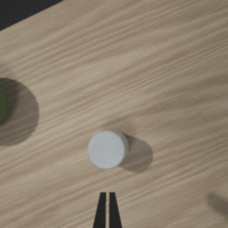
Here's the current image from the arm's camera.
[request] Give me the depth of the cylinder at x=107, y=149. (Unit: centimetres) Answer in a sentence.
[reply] The cylinder at x=107, y=149 sits 21.0 cm from the camera.
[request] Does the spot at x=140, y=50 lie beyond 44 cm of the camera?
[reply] Nope.
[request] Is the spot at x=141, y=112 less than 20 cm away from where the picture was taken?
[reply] Nope.
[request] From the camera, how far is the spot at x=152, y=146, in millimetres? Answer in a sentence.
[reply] The distance from the camera to the spot at x=152, y=146 is 247 mm.
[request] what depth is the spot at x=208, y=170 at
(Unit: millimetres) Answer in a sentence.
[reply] The spot at x=208, y=170 sits 239 mm from the camera.
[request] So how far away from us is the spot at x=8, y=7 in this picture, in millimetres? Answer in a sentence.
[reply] In this image, the depth of the spot at x=8, y=7 is roughly 1052 mm.
